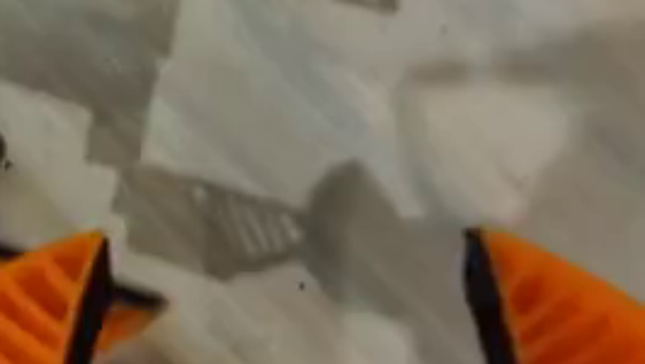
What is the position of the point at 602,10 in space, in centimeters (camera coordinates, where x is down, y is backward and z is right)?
(-6.8, -36.1, 11.0)

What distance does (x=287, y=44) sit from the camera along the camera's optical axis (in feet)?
1.291

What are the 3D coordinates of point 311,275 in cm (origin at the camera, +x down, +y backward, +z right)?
(4.3, -41.0, -0.5)

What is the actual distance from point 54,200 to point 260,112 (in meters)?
0.118

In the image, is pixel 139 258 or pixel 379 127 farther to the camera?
pixel 139 258

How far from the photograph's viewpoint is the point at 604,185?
0.372 metres

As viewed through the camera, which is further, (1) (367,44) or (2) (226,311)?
(2) (226,311)

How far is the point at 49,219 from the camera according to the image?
439 mm

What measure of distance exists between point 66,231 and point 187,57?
0.110 metres

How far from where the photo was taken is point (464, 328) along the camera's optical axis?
396 millimetres

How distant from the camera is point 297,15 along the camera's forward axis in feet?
1.280

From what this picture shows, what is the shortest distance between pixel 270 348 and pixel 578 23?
0.200m

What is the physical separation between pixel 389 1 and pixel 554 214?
0.114 metres

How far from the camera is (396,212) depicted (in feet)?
1.296

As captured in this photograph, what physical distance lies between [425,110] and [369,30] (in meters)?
0.042

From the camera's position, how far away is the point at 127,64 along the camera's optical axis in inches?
16.29

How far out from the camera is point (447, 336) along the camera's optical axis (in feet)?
1.308

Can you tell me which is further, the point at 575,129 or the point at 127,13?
the point at 127,13

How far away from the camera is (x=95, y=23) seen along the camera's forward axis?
16.30 inches

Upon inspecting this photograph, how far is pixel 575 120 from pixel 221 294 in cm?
17.9

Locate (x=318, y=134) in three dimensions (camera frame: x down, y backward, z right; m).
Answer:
(-0.021, -0.397, -0.002)
